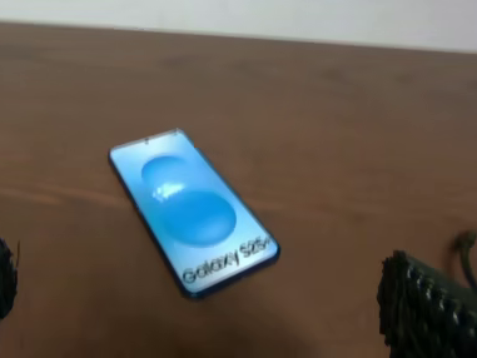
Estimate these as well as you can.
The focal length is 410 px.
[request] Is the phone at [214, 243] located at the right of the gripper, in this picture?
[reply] yes
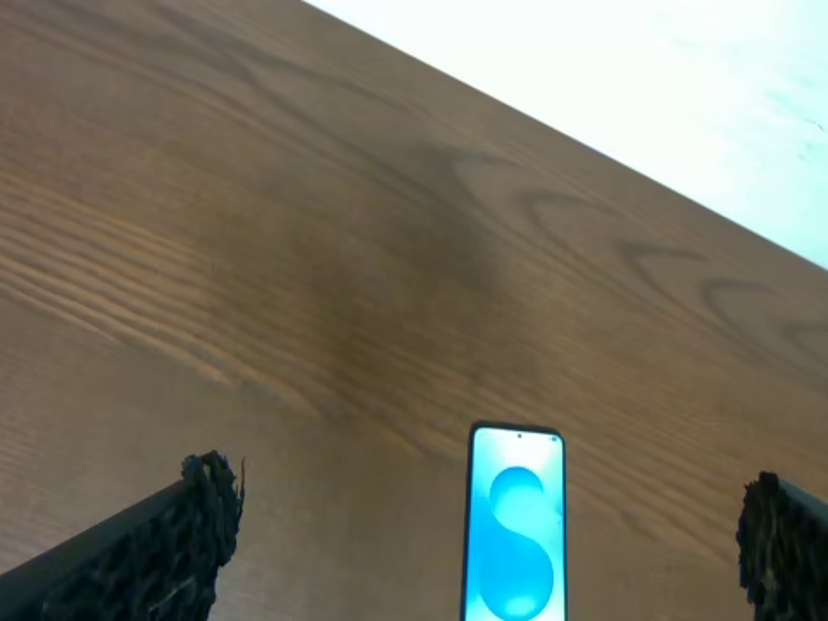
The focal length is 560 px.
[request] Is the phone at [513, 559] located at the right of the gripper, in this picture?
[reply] yes
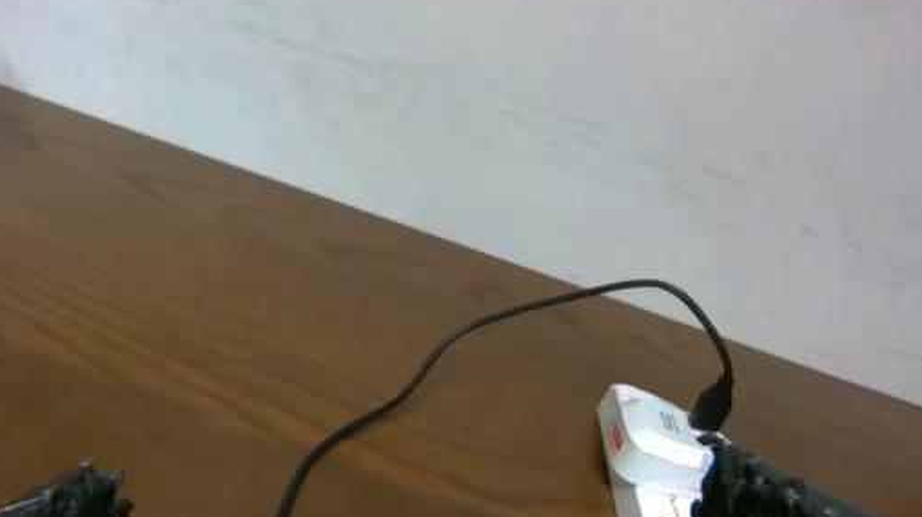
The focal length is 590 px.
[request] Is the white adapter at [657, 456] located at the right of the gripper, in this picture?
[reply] yes
